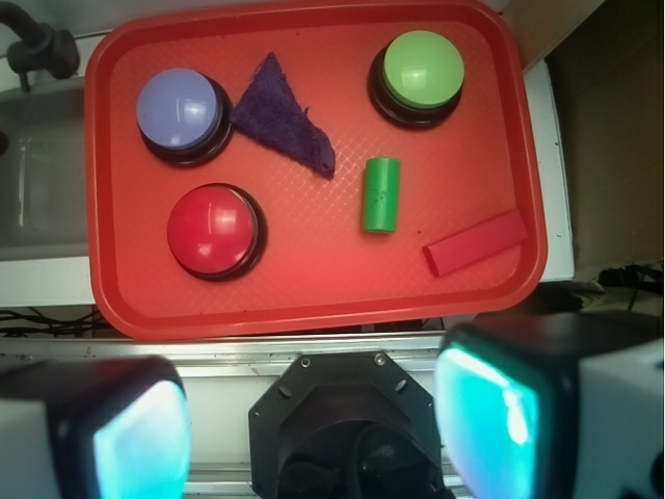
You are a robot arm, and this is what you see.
Question: Distance of the light green-domed button located at (421, 70) from the lens? Say it as you would aloud.
Answer: eleven inches

Question: Give the 3D distance separating the purple button located at (181, 112) and the green cylinder located at (381, 194). Say it as you would aloud.
Answer: seven inches

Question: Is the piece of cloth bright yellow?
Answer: No, the piece of cloth is dark purple.

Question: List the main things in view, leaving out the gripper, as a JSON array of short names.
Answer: ["red tray", "blue-domed button", "green-domed button", "red-domed button", "dark purple cloth", "green cylinder", "red block", "sink", "dark faucet"]

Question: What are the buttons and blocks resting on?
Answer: A red plastic tray

